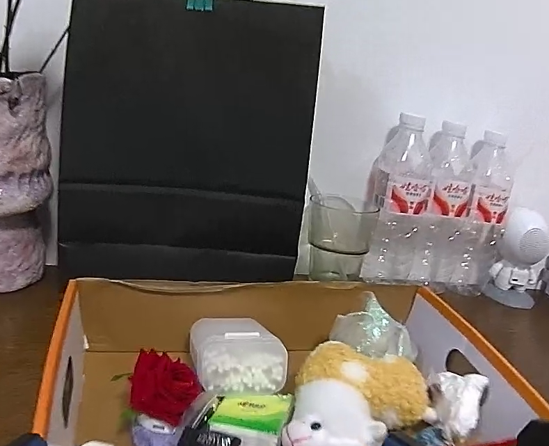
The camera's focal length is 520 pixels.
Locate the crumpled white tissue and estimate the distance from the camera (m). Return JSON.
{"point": [462, 401], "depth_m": 0.35}
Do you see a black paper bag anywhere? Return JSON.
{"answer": true}
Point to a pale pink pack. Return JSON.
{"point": null}
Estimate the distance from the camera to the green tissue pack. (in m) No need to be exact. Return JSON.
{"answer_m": 0.33}
